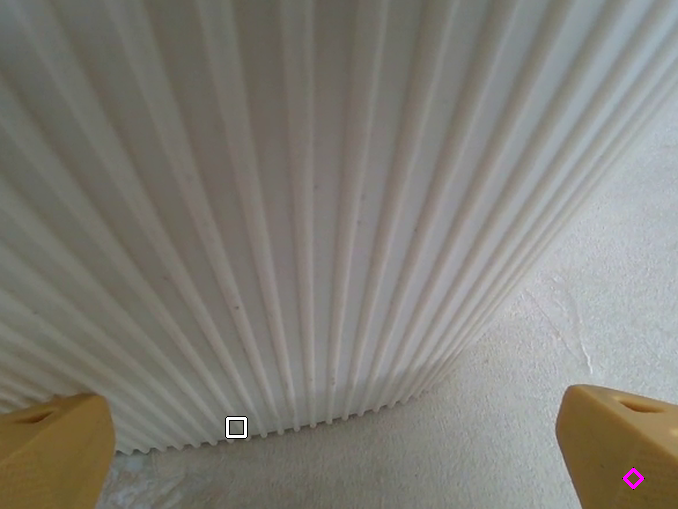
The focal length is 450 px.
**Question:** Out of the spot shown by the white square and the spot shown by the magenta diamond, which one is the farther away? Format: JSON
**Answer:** {"result": "spot shown by the white square"}

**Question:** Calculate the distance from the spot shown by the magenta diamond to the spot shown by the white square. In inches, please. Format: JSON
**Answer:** {"result_in": 3.8}

